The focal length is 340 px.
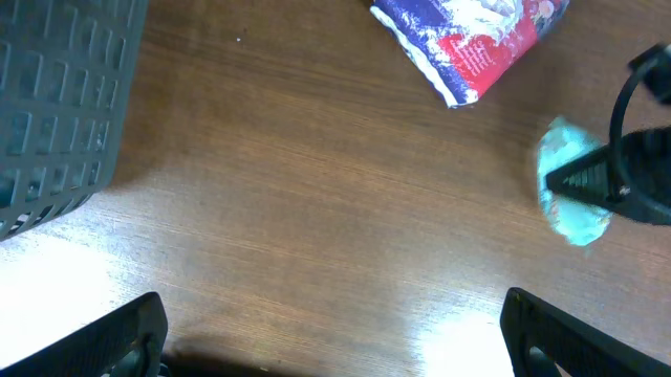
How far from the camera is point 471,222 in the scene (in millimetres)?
366

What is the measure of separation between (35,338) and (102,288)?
3.71 inches

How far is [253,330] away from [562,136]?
14.83 inches

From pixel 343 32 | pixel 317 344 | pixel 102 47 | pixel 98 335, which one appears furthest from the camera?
pixel 317 344

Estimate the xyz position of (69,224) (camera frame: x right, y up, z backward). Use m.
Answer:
(-0.283, -0.037, -0.356)

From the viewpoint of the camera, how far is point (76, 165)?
283 millimetres

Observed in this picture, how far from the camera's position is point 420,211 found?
1.193 feet

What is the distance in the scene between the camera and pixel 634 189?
0.236m

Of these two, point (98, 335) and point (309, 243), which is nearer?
point (98, 335)

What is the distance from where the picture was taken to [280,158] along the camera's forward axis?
354mm

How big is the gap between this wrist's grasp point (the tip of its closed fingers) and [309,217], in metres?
0.268

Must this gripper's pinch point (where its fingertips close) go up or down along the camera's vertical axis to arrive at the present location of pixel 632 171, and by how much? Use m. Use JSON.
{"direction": "up", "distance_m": 0.047}

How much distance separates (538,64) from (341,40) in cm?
20.6

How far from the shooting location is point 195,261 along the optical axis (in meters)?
0.363

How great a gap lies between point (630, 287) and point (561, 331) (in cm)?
42.3

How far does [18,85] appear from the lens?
0.670 feet

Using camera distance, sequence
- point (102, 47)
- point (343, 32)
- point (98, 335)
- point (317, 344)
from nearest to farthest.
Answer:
point (98, 335), point (102, 47), point (343, 32), point (317, 344)

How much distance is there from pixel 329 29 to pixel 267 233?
21.9 centimetres

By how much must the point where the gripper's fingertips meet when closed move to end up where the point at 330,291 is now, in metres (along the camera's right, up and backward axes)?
(-0.006, -0.078, -0.275)

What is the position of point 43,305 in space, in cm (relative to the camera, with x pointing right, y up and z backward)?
(-31.8, -12.6, -36.4)

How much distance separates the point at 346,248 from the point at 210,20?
272mm

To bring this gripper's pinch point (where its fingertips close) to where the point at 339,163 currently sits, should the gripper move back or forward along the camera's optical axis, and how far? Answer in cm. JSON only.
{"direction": "forward", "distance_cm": 26.1}

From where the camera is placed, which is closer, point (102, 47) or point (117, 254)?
point (102, 47)

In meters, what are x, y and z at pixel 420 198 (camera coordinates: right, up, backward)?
(0.089, -0.010, -0.362)

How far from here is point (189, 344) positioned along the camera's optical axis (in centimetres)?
37.3

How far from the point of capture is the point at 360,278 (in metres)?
0.370
